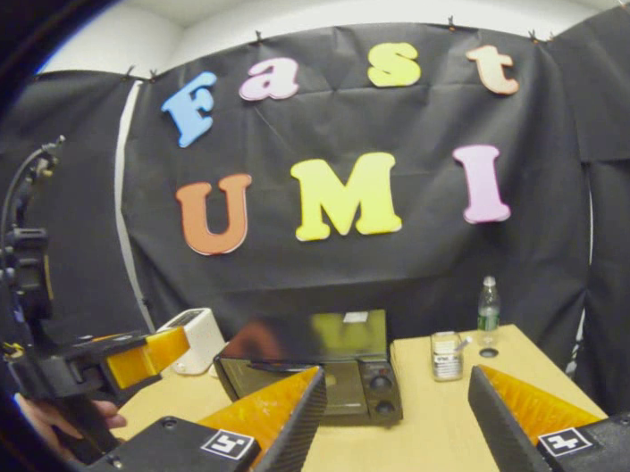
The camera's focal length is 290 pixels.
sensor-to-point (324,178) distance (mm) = 975
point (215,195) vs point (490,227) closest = point (490,227)
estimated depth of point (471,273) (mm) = 857
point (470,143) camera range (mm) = 864
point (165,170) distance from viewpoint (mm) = 951
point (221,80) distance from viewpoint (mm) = 983
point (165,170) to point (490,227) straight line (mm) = 1199
